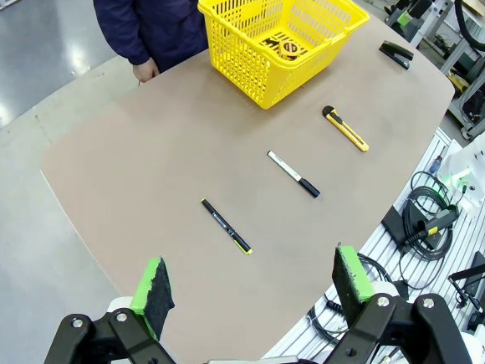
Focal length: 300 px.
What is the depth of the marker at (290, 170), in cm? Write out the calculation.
Actual size ≈ 13.6 cm
Endpoints: (269, 151), (318, 195)
Apparent size = √((318 − 269)² + (195 − 151)²) = 66 px
Depth = focal length × actual size ÷ apparent size = 300 × 13.6 ÷ 66 = 61.8 cm
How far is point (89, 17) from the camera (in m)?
2.08
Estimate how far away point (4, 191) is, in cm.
134.8
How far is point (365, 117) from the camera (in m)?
0.72
